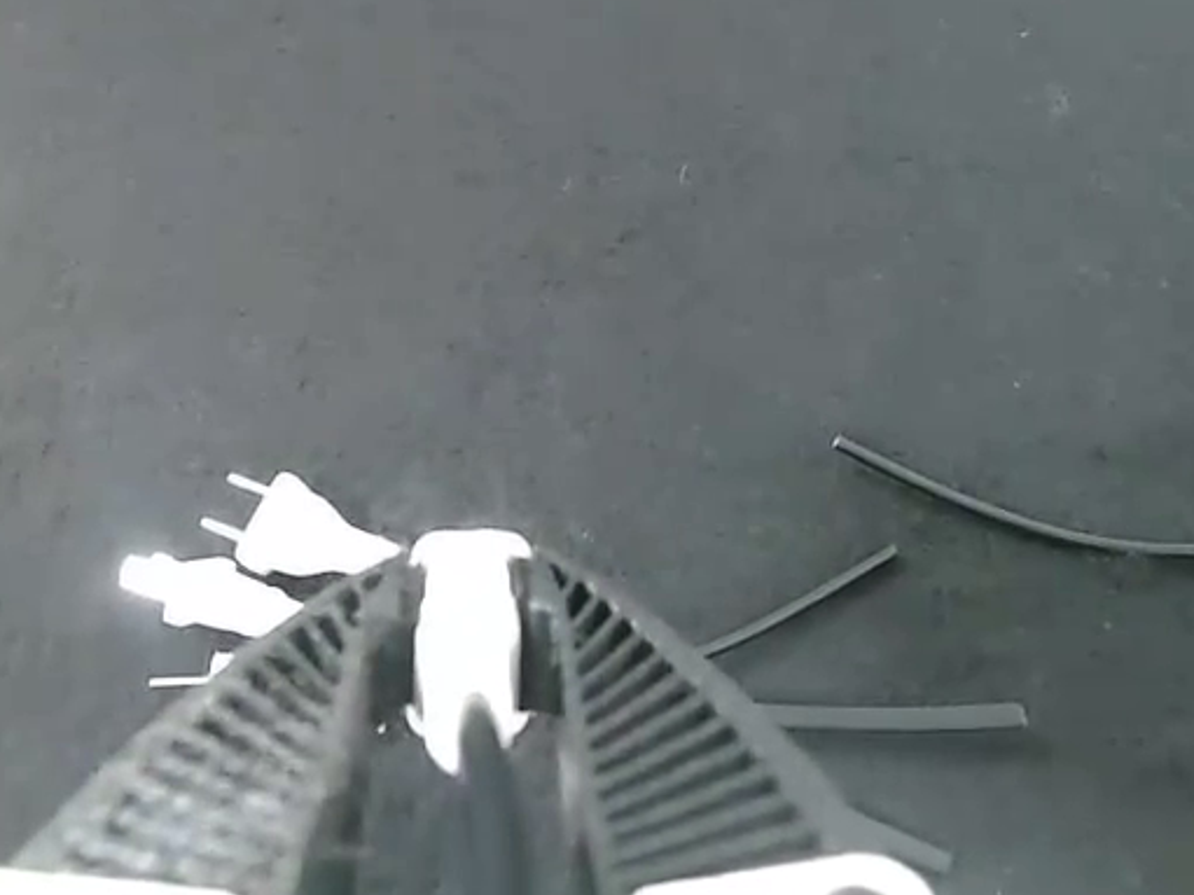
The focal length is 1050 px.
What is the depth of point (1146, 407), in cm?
24.1
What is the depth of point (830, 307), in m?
0.259
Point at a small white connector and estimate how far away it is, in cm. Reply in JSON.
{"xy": [297, 533], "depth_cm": 24.6}
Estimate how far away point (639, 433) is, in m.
0.251
